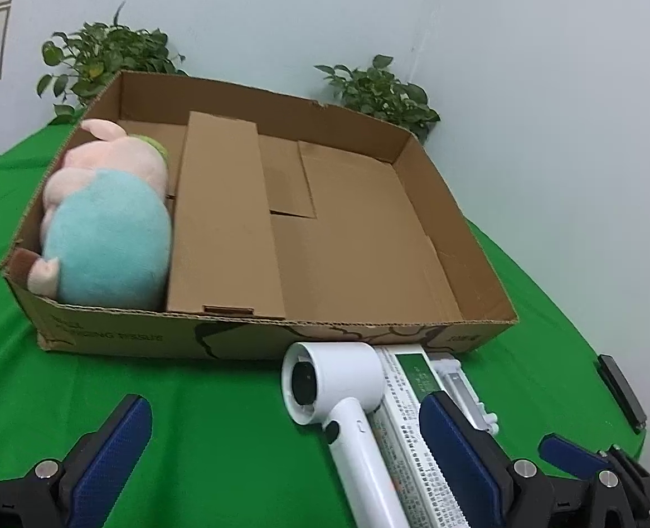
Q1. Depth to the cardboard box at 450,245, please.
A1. 0.487 m

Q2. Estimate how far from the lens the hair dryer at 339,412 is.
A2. 0.247 m

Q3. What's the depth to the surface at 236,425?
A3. 0.261 m

